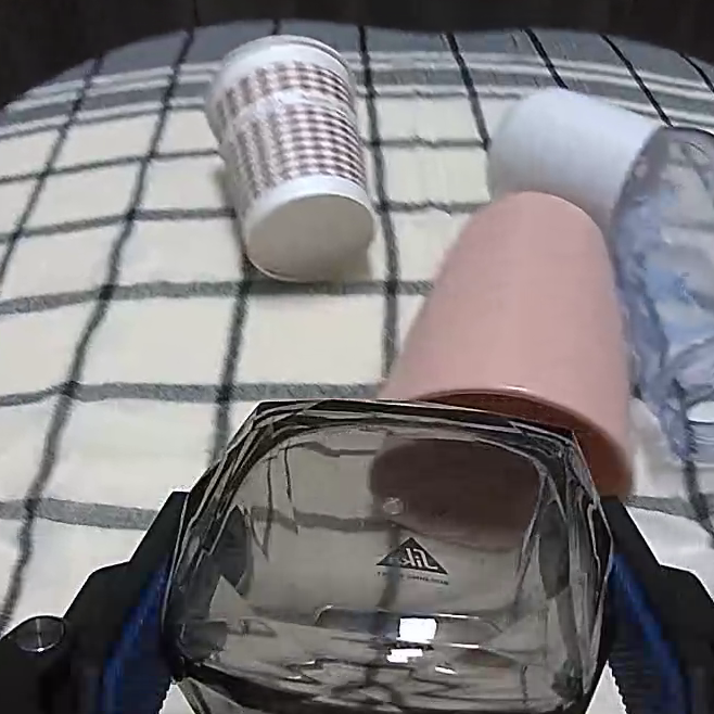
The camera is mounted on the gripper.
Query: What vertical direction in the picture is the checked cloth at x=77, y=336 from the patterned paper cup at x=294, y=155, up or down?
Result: down
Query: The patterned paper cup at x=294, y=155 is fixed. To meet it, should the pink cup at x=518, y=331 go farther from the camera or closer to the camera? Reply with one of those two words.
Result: farther
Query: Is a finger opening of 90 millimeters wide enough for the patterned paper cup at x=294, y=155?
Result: yep
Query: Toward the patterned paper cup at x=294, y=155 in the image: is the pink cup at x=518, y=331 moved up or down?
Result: up
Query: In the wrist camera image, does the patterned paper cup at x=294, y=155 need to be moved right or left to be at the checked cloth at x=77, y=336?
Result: left
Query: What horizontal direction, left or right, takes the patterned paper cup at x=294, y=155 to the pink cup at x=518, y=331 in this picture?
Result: right
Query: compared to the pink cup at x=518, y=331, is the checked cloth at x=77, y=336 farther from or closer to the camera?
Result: farther
